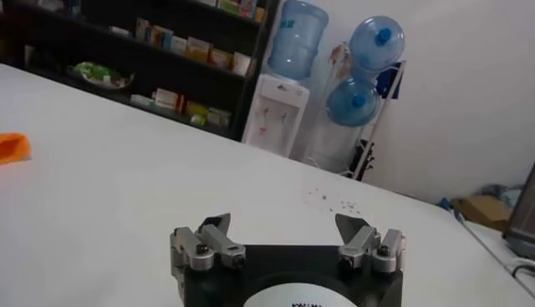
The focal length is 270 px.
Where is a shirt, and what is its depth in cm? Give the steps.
Pixel: (14, 147)
Edges: (15, 133), (15, 161)
Apparent size = 161 − 133 = 28 px
Physical size ≈ 3.7 cm
Distance = focal length × physical size / apparent size = 270 × 3.7 / 28 = 35.7 cm
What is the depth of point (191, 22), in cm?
178.2
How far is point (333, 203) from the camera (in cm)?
52.8
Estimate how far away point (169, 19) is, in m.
1.79
